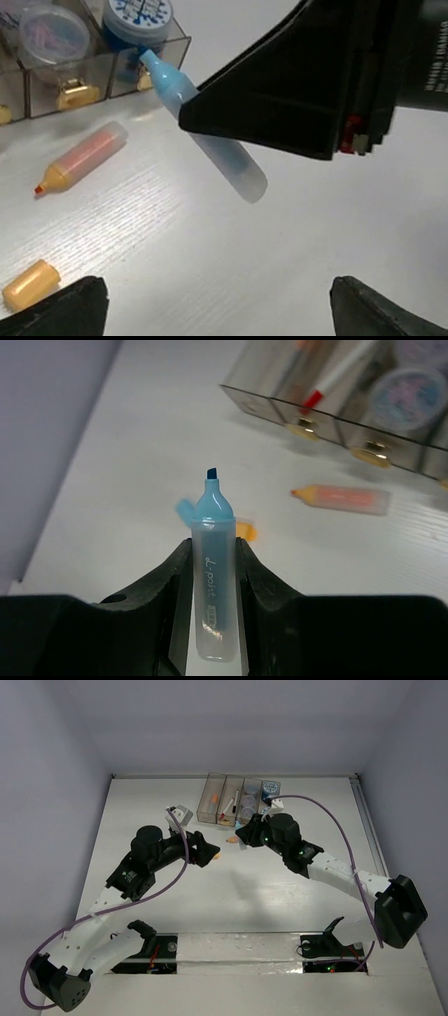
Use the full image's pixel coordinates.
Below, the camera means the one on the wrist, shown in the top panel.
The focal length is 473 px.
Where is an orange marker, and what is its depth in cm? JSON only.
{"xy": [82, 158], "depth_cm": 41.6}
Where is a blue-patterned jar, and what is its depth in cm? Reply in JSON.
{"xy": [139, 10], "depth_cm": 43.0}
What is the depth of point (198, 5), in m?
0.563
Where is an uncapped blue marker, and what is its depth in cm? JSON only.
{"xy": [207, 140], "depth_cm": 26.0}
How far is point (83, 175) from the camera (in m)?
0.422
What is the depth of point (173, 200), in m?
0.448
